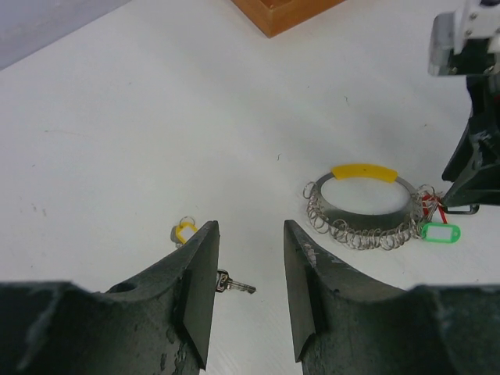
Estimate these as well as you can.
Which half of the picture (right or left) would you mask so that the green-tagged key at (434, 232) stays visible? left
Claim one: the silver key at (226, 283) sits left of the green-tagged key at (434, 232). Claim two: the silver key at (226, 283) sits right of the green-tagged key at (434, 232). Which claim is false, the second claim or the first claim? the second claim
